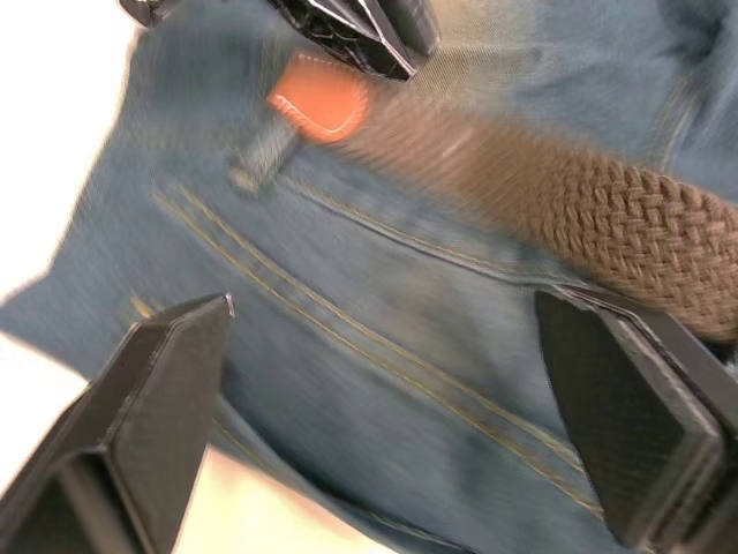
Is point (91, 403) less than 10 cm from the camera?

yes

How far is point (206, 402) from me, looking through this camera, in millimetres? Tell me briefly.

The range from the camera to point (206, 402) is 89 mm.

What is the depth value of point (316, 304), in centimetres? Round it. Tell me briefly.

The estimated depth of point (316, 304) from the camera is 14 cm.

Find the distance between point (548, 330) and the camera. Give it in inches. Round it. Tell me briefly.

Point (548, 330) lies at roughly 4 in from the camera.

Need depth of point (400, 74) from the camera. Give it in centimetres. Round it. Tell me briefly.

The z-distance from the camera to point (400, 74) is 14 cm.

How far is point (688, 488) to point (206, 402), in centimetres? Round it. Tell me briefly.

From point (688, 488) to point (206, 402) it is 8 cm.

